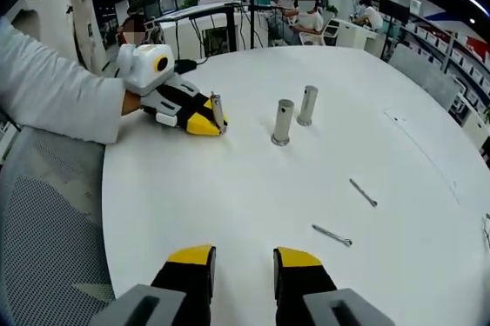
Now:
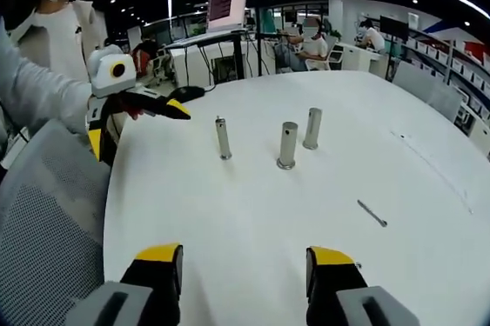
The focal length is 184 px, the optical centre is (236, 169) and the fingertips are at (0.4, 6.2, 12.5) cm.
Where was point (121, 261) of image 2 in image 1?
[121, 242]
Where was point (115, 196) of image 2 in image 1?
[110, 175]
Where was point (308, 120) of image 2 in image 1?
[303, 97]
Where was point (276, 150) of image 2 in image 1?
[270, 125]
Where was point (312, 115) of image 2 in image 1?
[308, 92]
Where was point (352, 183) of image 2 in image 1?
[345, 162]
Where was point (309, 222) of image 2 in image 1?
[302, 199]
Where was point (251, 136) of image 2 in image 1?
[246, 111]
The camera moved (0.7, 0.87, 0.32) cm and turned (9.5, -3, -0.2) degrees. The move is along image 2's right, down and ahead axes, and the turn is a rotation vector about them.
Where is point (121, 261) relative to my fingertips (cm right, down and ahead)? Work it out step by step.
In image 1: (121, 242)
Lens distortion: too large to triangulate
Depth ≈ 16.3 cm
Right of the camera ≈ -13.4 cm
Down from the camera ≈ 10.8 cm
From the fingertips = (right, down, depth) - fingertips = (-13.4, 10.8, 16.3) - (0.4, 6.2, 12.5) = (-13.8, 4.6, 3.8) cm
Between the fingers? no
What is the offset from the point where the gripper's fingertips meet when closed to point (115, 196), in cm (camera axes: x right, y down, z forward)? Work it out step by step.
In image 1: (110, 175)
Lens distortion: too large to triangulate
Depth ≈ 23.9 cm
Right of the camera ≈ -18.9 cm
Down from the camera ≈ 4.4 cm
From the fingertips = (right, down, depth) - fingertips = (-18.9, 4.4, 23.9) - (0.4, 6.2, 12.5) = (-19.3, -1.8, 11.4) cm
Between the fingers? no
